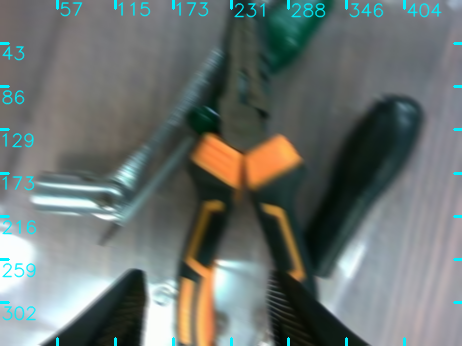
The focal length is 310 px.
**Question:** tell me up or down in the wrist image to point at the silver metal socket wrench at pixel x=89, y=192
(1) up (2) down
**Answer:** (1) up

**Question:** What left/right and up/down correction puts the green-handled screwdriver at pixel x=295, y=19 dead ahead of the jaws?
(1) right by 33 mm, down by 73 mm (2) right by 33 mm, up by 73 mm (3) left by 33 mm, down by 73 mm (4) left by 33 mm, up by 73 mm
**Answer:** (2) right by 33 mm, up by 73 mm

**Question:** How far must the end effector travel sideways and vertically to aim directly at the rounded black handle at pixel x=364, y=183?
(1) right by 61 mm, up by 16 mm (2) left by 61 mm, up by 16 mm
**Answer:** (1) right by 61 mm, up by 16 mm

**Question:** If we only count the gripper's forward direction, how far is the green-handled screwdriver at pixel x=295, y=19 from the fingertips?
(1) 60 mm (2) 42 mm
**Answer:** (1) 60 mm

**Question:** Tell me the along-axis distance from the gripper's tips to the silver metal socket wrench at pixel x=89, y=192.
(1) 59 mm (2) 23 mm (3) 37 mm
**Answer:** (3) 37 mm

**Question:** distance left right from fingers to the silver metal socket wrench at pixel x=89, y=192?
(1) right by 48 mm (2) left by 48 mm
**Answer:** (2) left by 48 mm

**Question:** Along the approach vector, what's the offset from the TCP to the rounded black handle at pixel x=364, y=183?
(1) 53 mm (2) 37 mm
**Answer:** (2) 37 mm

